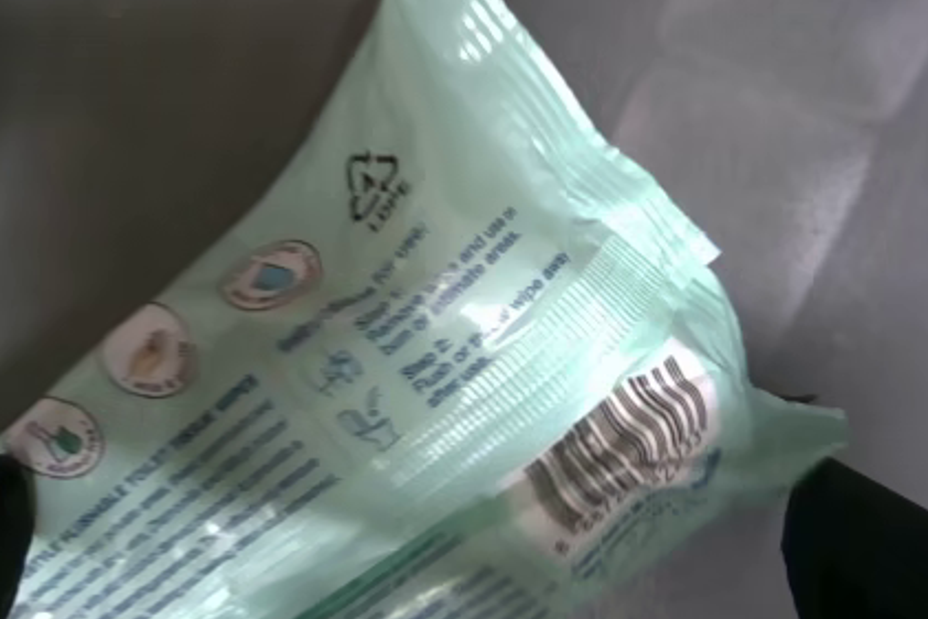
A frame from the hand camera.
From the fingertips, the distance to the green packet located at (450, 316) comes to 0.027 metres.
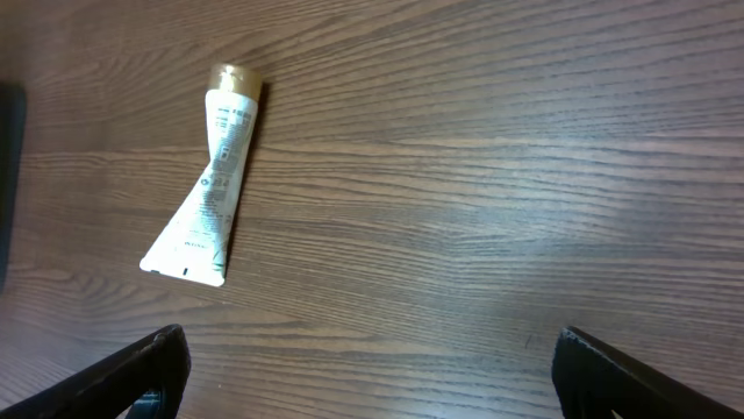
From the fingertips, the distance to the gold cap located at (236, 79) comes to 0.312 metres.
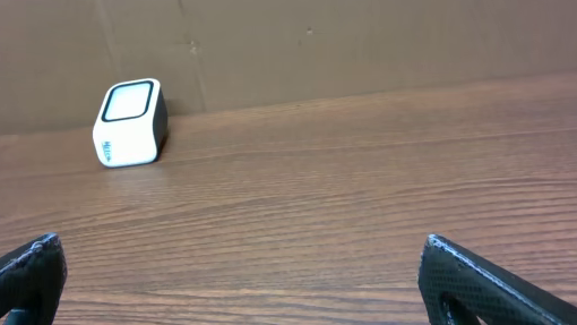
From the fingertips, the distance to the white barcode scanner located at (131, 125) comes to 0.445 metres.
